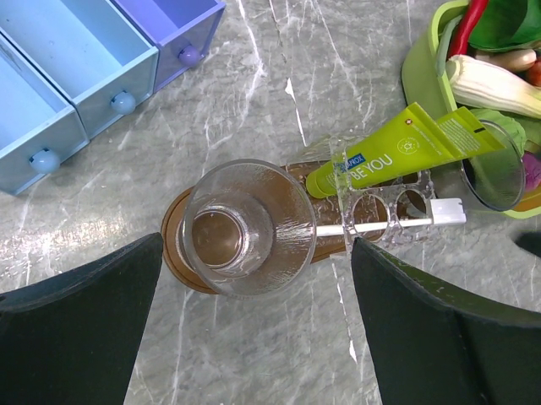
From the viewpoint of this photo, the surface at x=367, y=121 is 417mm away.
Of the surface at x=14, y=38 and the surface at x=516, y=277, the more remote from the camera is the surface at x=516, y=277.
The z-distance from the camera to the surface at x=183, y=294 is 302mm.
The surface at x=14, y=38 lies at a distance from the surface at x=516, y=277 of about 658mm.
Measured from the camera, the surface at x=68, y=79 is 288mm away.
